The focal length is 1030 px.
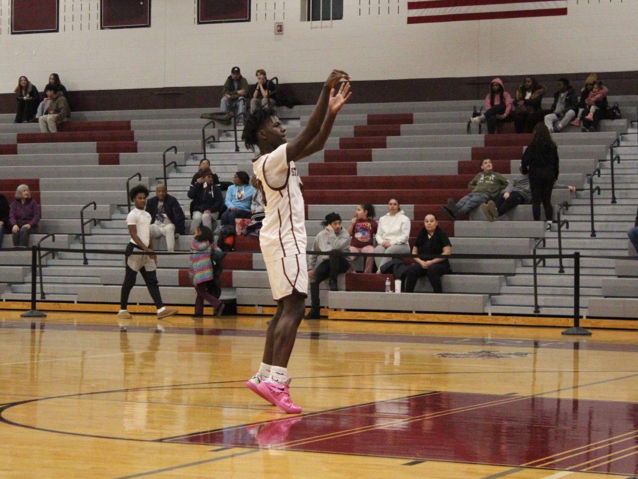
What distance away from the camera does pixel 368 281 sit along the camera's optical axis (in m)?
15.2

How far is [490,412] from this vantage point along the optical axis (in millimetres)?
6251

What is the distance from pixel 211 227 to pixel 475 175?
15.0 feet

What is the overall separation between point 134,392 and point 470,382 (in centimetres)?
251

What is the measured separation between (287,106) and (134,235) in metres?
7.69

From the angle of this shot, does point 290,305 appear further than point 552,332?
No

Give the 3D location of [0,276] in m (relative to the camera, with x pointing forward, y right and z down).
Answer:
(17.69, -5.47, 0.63)

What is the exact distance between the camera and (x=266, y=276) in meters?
15.9

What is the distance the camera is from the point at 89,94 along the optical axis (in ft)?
80.0

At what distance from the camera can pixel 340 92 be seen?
626 cm

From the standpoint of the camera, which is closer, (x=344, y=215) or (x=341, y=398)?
(x=341, y=398)

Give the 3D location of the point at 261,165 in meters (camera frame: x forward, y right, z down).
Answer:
(6.57, -0.37, -0.47)

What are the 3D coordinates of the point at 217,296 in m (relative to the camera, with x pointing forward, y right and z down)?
(15.65, -1.53, 0.86)

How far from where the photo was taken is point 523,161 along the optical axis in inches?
622

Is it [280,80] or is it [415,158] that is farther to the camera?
[280,80]

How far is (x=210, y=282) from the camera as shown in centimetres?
1554

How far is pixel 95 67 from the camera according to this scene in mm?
24392

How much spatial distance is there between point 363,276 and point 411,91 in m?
7.41

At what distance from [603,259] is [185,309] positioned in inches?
252

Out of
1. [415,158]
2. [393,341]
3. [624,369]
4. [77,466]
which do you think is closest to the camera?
[77,466]

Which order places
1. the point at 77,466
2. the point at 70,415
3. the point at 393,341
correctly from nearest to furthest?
the point at 77,466 < the point at 70,415 < the point at 393,341

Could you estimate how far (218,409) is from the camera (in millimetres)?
6432

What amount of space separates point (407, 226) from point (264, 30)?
8998mm
